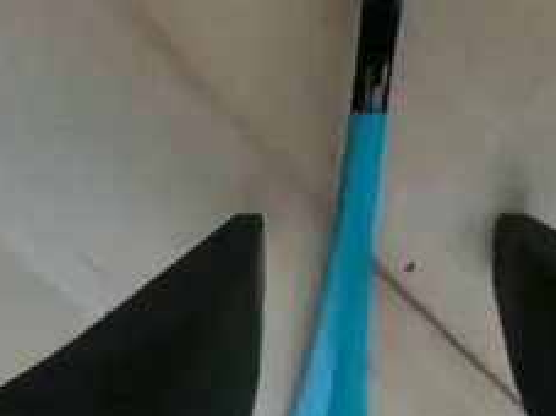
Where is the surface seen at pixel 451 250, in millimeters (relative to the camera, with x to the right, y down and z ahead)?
(21, 5, 95)

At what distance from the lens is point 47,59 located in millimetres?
87

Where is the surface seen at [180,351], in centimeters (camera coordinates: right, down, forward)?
(-0.8, 1.2, 6.9)

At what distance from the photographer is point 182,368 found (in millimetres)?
66

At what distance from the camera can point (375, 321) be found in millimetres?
104

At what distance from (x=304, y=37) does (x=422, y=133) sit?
0.017 m

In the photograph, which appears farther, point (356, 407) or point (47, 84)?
point (356, 407)

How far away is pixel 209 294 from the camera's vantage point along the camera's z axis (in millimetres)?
80

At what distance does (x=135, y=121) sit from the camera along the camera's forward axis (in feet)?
0.296

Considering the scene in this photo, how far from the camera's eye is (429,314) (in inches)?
4.00

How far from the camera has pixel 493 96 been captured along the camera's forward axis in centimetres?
8.3

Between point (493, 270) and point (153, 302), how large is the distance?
0.141ft

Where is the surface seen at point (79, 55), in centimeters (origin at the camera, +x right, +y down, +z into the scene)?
(-2.1, -1.7, 8.6)

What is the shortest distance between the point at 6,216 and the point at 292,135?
38mm

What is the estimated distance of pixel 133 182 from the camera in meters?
0.095

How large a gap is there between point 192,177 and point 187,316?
0.023m

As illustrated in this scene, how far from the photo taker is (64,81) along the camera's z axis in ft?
0.290

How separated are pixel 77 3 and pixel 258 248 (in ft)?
0.111

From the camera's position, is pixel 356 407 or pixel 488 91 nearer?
pixel 488 91
